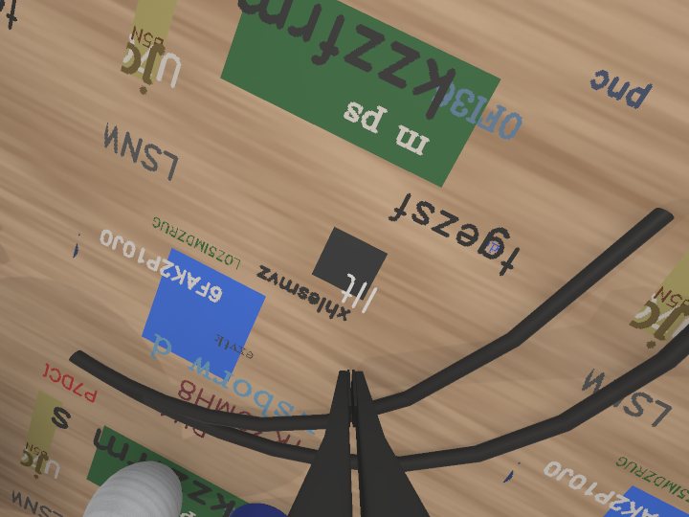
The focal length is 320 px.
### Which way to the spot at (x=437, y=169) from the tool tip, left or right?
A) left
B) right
B) right

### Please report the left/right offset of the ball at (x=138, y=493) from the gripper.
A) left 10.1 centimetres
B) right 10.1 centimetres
A) left 10.1 centimetres

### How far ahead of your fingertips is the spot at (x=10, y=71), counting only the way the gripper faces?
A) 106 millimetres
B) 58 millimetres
B) 58 millimetres

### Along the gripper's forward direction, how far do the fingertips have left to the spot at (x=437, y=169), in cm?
1.9 centimetres

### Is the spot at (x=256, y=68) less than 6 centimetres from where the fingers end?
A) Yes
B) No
B) No

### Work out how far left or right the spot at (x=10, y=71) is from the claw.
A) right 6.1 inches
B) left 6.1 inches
B) left 6.1 inches

